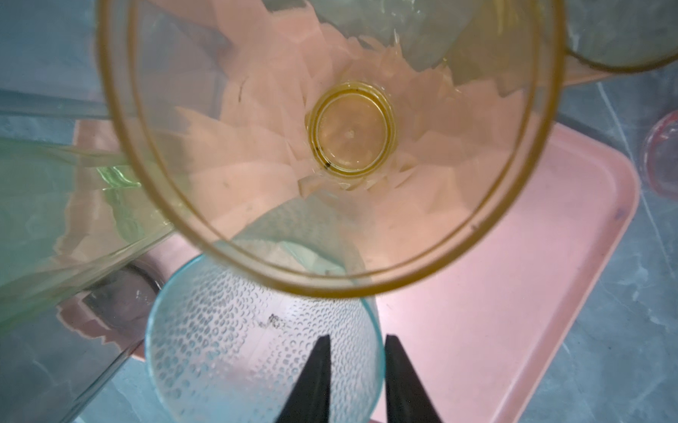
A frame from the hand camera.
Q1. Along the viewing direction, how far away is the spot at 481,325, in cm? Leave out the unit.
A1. 20.3

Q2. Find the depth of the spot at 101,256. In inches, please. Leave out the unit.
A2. 5.6

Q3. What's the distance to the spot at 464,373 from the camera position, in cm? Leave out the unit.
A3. 21.3

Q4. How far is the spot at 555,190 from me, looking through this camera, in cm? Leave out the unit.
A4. 17.8

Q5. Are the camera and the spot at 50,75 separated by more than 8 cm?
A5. yes

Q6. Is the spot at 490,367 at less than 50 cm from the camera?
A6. yes

